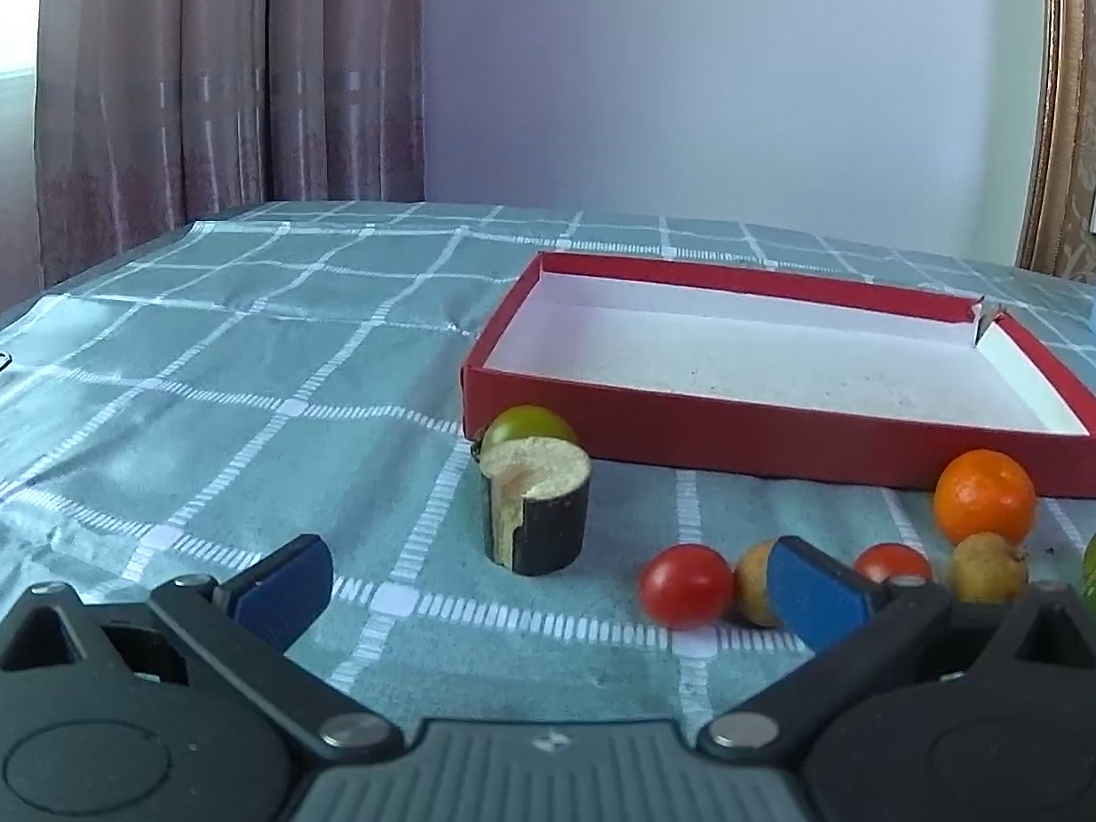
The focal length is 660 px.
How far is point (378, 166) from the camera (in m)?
1.290
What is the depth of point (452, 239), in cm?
55.8
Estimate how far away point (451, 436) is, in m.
0.279
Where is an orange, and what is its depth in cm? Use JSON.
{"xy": [980, 493], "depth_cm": 20.6}
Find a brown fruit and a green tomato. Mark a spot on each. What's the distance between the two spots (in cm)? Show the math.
Brown fruit: pixel (986, 565), depth: about 17.9 cm
Green tomato: pixel (522, 421), depth: about 23.5 cm
Gap in the image plane: about 16.1 cm
Depth gap = 23.5 - 17.9 = 5.6 cm
Total distance = sqrt(gap in the image plane^2 + depth gap^2) = sqrt(16.1^2 + 5.6^2) = 17.0 cm
